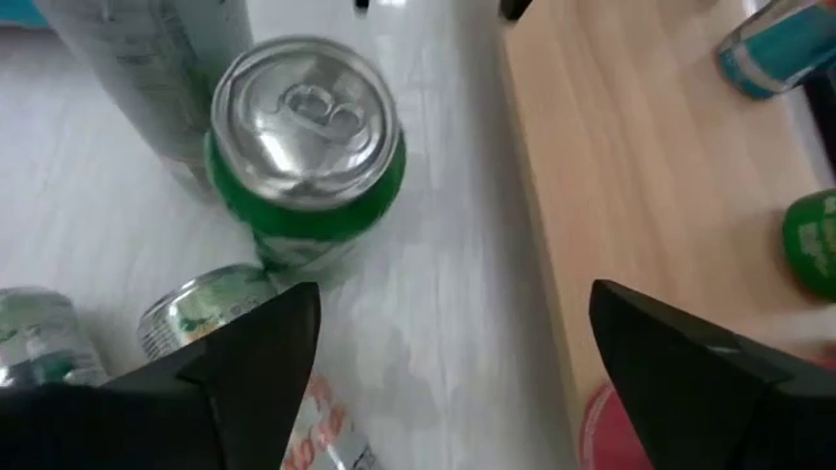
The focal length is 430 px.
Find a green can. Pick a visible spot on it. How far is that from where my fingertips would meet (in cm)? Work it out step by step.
Where the fingertips would meet: pixel (458, 307), depth ≈ 10.9 cm
Green can: pixel (306, 149), depth ≈ 11.7 cm
Forward = object depth - fingertip depth = 11.7 - 10.9 = 0.8 cm
Right of the fingertips ≈ -4.1 cm
Down from the fingertips ≈ -4.2 cm
Total distance = √(forward² + right² + down²) = √(0.8² + (-4.1)² + (-4.2)²) = 5.9 cm
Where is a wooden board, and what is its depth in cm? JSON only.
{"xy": [669, 170], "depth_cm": 24.5}
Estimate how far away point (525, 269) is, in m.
0.258
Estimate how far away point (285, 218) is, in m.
0.117
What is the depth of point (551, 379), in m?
0.242
